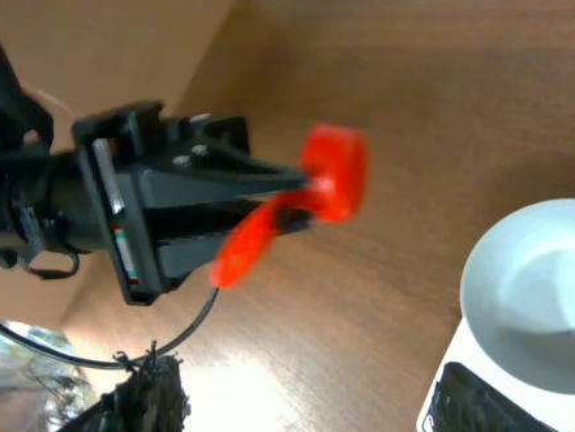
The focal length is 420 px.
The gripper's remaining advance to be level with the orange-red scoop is 14.4 centimetres.
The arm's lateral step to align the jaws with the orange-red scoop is 0.8 centimetres right.
